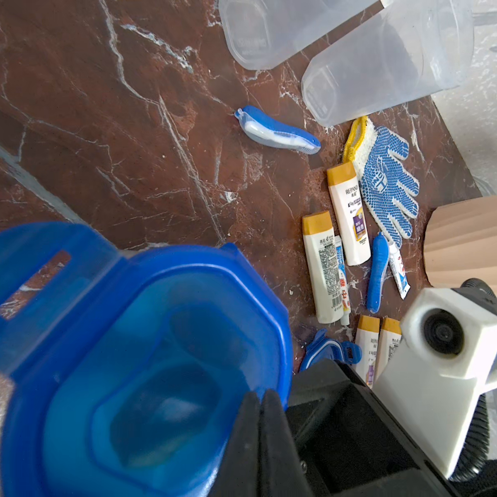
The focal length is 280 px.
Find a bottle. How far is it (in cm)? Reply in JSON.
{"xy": [317, 225], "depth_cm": 30.3}
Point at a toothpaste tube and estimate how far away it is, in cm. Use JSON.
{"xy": [394, 259], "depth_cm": 42.9}
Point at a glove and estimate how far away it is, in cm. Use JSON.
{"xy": [375, 149], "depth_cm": 39.5}
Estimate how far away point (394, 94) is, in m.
0.252
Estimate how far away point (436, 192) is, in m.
0.553
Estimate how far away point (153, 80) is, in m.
0.213
